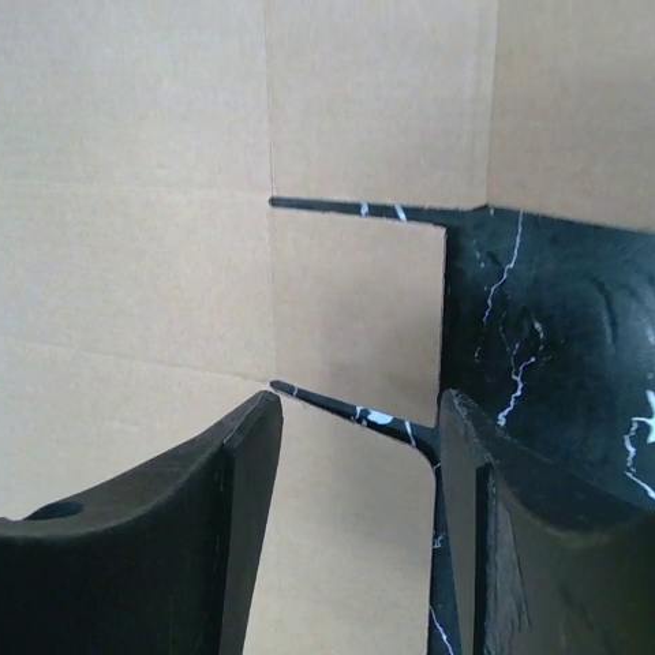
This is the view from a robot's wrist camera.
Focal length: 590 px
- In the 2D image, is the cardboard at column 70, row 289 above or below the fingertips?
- Above
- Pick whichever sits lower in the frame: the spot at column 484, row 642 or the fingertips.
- The spot at column 484, row 642
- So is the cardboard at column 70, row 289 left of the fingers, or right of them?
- Left
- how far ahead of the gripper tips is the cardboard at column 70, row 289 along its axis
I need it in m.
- Approx. 0.066 meters
